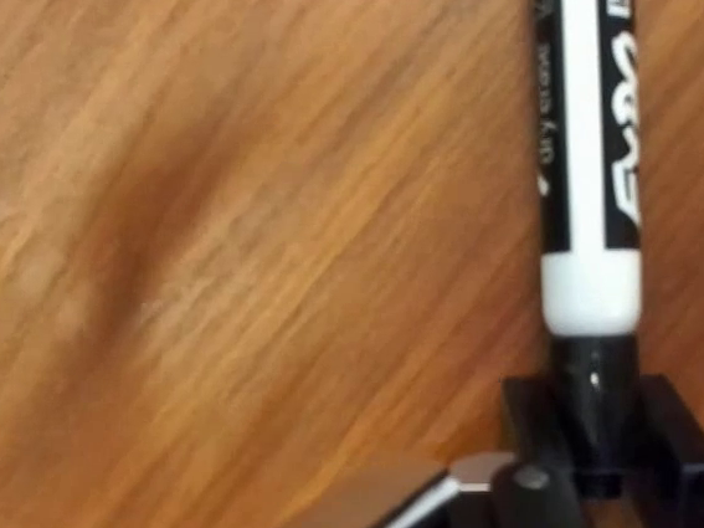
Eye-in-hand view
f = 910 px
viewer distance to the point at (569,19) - 154mm
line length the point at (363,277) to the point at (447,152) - 28mm
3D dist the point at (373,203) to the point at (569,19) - 48mm
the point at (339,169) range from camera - 172mm
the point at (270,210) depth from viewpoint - 174mm
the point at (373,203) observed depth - 172mm
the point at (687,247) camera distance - 165mm
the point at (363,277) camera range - 172mm
